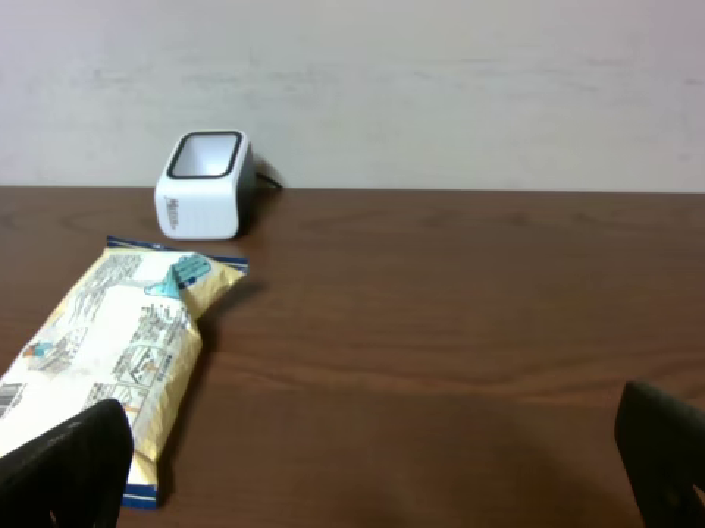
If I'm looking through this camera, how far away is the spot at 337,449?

Close to 282 mm.

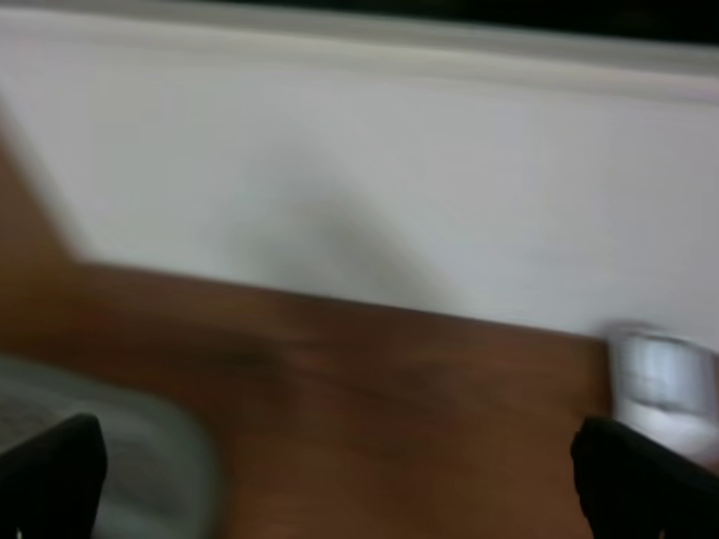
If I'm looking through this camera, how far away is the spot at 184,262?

Close to 689 mm.

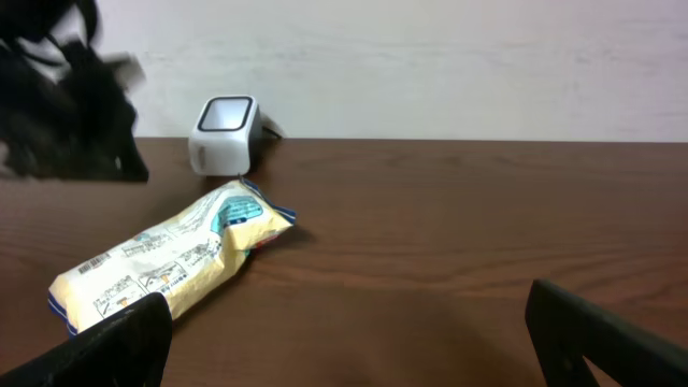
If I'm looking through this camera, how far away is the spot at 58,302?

Close to 277 mm.

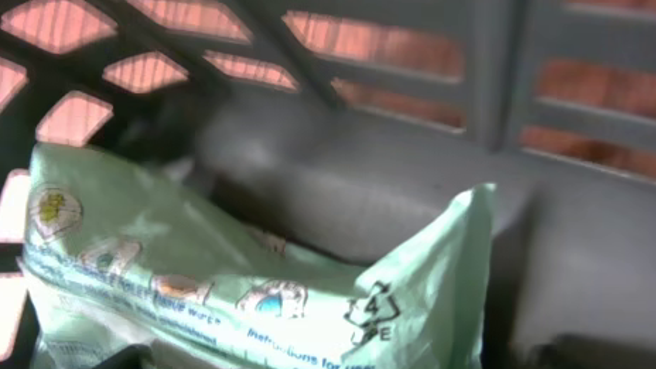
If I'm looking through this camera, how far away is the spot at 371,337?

Close to 67 mm.

